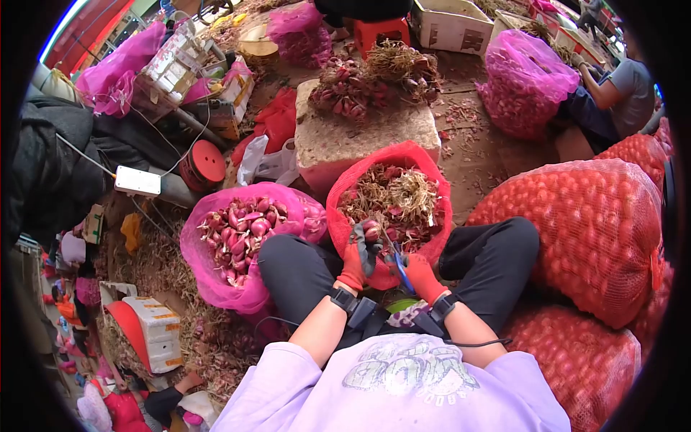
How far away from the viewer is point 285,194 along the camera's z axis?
1.971 ft

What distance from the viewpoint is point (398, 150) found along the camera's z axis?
0.583 meters

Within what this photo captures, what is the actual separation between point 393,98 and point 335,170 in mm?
312

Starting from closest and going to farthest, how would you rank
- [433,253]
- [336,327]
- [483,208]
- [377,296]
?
[336,327], [433,253], [483,208], [377,296]

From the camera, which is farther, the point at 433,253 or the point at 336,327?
the point at 433,253

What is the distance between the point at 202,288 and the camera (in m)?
0.468

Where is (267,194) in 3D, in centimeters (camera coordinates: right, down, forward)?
(-20.9, -4.7, 58.9)

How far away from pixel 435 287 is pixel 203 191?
3.836 feet

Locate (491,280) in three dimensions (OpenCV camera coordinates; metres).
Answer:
(0.315, 0.146, 0.374)

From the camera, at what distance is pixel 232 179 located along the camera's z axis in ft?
3.599

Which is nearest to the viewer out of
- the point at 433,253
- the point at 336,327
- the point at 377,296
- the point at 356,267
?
the point at 336,327

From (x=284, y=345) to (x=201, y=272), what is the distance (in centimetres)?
34.0

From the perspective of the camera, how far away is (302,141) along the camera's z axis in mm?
683

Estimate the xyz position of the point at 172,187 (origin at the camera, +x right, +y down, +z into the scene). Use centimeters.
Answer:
(-83.2, -11.5, 83.6)

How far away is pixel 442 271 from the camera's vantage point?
65.8 centimetres

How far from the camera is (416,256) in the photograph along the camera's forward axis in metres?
0.440

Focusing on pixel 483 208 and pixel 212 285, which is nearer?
pixel 212 285

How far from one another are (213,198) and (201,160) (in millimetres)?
587

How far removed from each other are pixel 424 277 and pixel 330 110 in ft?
1.778

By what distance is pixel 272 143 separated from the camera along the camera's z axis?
1.005m

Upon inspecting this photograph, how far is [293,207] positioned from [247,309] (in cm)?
29.5

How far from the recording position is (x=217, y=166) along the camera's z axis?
106.4 centimetres

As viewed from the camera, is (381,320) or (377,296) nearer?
(381,320)
